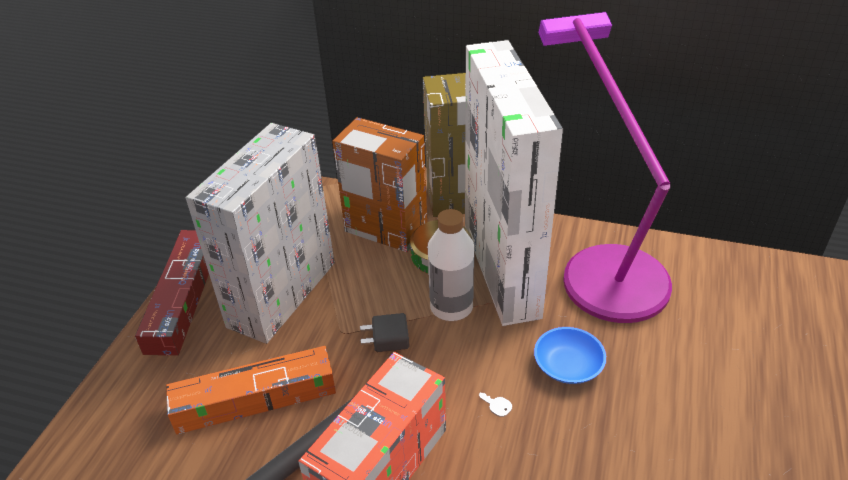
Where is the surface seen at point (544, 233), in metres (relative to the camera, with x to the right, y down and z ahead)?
(0.138, -0.007, 0.866)

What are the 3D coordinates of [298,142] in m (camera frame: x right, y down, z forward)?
(-0.149, -0.116, 0.899)

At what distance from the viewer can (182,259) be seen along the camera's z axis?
1018 mm

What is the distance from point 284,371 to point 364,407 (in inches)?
5.89

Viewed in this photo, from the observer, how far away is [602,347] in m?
0.903

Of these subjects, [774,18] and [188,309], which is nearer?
[188,309]

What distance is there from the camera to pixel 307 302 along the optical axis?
1003 millimetres

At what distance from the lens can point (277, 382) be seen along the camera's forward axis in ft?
2.812

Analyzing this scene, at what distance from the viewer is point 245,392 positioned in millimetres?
848

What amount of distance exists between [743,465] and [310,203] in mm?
578

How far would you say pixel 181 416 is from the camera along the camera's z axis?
0.837 meters

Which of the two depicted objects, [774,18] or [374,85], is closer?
[774,18]

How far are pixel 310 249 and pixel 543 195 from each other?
0.323m

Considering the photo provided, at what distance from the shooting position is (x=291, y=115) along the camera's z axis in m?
2.550

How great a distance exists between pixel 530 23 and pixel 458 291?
1.901 ft

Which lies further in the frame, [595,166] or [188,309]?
[595,166]

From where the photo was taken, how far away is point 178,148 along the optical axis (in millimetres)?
2426
